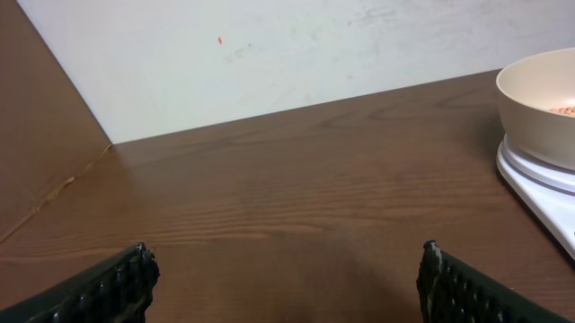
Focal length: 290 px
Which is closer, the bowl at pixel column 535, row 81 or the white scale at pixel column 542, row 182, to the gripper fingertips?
white scale

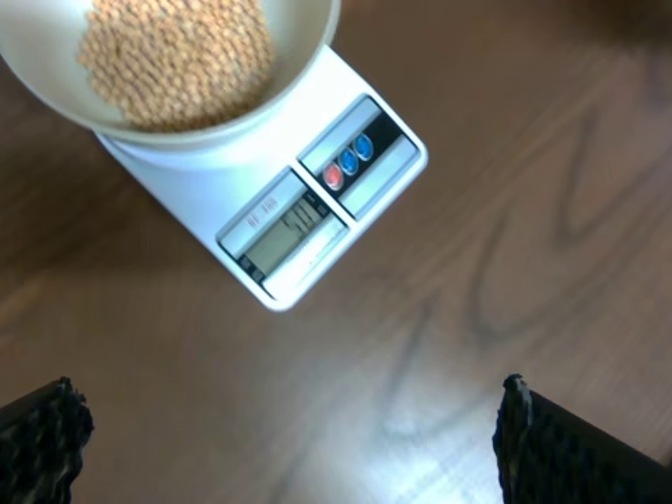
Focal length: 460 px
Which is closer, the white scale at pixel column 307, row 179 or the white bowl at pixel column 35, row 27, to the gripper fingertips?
white scale

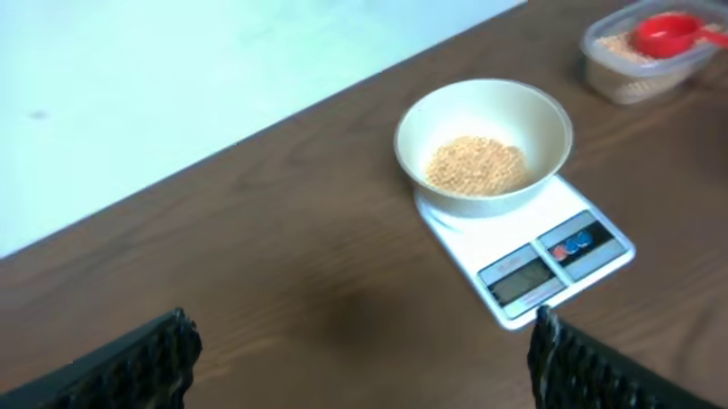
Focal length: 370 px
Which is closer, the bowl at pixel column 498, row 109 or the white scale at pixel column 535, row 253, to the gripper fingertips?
white scale

